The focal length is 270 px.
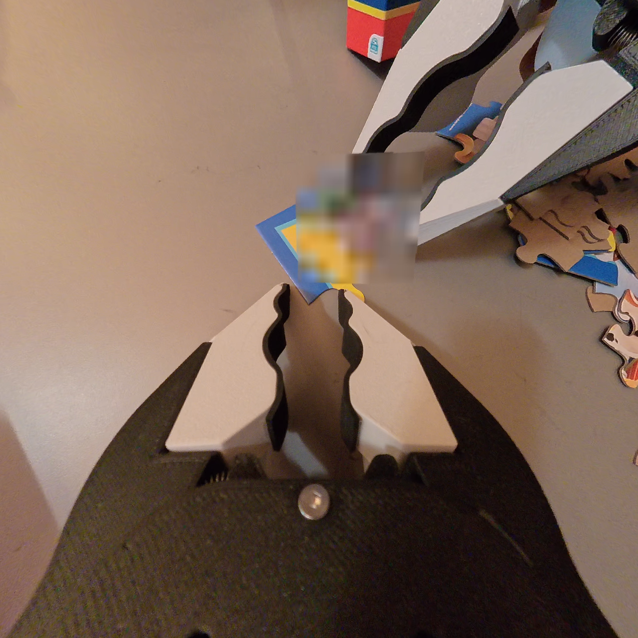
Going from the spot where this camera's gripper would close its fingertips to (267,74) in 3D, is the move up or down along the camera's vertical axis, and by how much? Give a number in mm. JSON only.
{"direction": "up", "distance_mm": 154}

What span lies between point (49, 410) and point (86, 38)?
0.743ft

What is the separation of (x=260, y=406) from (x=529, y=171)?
0.409 ft

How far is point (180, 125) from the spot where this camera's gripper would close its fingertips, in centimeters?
13.7

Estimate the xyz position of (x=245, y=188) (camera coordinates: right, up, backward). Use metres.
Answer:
(-0.045, 0.080, -0.163)

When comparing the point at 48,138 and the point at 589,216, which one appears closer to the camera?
the point at 48,138

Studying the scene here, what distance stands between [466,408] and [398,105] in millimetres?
135

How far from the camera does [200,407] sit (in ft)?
0.237

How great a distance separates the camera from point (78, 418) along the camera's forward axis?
0.414 feet

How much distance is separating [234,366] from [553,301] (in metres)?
0.200

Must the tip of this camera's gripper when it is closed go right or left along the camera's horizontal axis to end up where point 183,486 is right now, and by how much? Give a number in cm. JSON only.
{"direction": "left", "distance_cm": 2.8}

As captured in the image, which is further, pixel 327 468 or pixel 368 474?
pixel 327 468

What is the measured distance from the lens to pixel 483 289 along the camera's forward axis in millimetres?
168

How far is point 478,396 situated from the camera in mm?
153

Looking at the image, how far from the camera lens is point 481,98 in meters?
0.203

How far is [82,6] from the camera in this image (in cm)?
17.5

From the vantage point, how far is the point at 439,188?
12.0cm

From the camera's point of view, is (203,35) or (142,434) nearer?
(142,434)

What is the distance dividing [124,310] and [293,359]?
9.2 cm

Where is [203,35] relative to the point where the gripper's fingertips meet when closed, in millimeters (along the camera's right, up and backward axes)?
(-79, 180, -31)

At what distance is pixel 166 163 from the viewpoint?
0.524 ft

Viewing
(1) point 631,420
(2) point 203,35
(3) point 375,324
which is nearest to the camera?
(3) point 375,324

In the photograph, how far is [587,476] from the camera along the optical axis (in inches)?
5.93

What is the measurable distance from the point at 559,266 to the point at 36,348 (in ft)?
0.962

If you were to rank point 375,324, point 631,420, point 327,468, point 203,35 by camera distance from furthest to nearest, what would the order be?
point 203,35, point 631,420, point 327,468, point 375,324

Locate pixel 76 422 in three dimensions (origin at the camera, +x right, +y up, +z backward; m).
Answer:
(-0.114, -0.048, -0.126)

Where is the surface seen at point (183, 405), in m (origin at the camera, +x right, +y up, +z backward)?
(-0.037, -0.024, -0.073)
